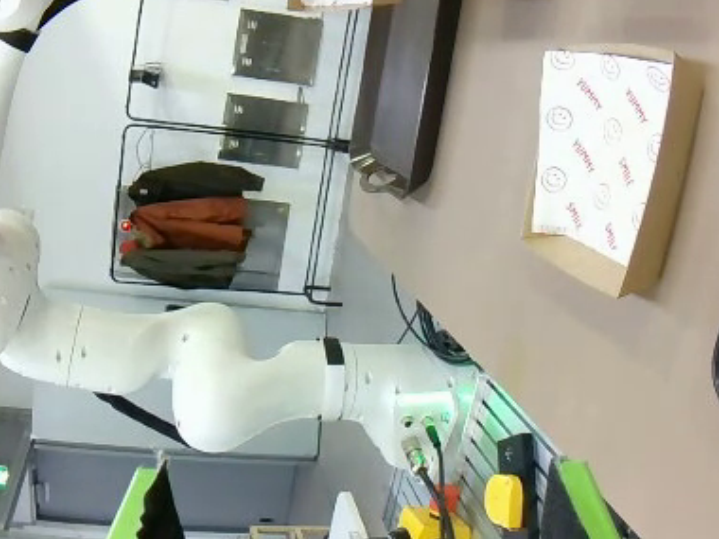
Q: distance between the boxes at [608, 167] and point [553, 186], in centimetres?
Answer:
4.8 centimetres
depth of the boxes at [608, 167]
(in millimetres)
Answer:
439 millimetres
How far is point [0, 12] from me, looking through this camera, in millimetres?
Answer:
508 millimetres
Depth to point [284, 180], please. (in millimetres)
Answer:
4281 millimetres
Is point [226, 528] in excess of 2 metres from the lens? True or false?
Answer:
true
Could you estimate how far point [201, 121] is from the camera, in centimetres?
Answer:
411.1 centimetres
